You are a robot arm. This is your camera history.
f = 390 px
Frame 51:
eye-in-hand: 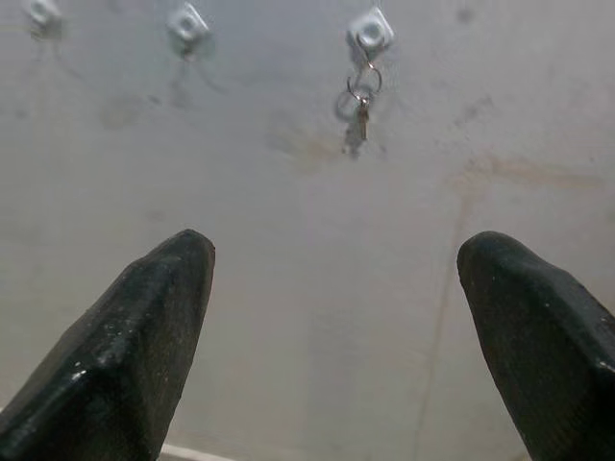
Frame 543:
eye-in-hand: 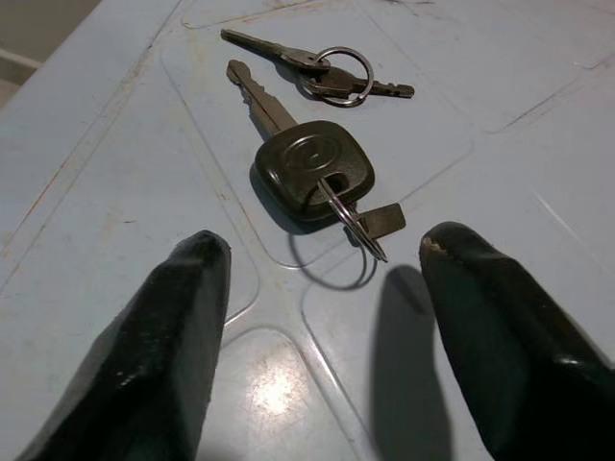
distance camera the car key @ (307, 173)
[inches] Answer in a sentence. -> The camera is 4.5 inches from the car key @ (307, 173).
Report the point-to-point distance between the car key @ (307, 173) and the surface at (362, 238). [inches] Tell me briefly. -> Best guess: 1.0 inches.
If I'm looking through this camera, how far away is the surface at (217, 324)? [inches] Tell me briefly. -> 3.7 inches.
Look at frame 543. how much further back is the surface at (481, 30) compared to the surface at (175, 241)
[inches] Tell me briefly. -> Around 3.7 inches, I think.
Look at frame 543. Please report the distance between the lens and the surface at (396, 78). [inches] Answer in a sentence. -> It's about 6.4 inches away.
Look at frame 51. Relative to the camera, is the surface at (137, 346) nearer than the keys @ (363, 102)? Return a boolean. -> True
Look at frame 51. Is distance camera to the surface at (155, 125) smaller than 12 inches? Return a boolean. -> False
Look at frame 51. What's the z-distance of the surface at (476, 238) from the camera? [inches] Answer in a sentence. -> I'd say 3.8 inches.
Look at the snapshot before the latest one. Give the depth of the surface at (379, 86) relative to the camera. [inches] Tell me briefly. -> Around 18.7 inches.
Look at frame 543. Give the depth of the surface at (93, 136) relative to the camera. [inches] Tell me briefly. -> 4.6 inches, roughly.
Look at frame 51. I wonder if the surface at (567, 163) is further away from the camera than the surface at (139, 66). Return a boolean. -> False
